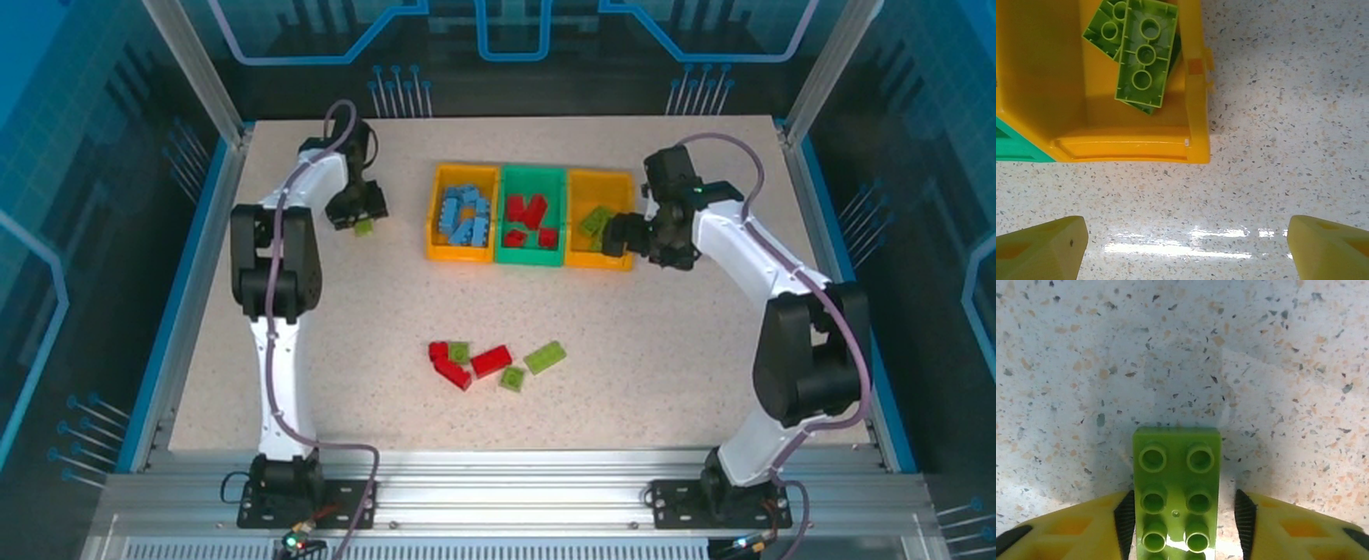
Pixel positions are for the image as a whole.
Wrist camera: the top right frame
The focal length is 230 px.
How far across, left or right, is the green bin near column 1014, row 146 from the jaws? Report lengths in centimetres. 13.0 to the left
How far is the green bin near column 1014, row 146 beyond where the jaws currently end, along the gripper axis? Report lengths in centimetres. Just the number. 8.4
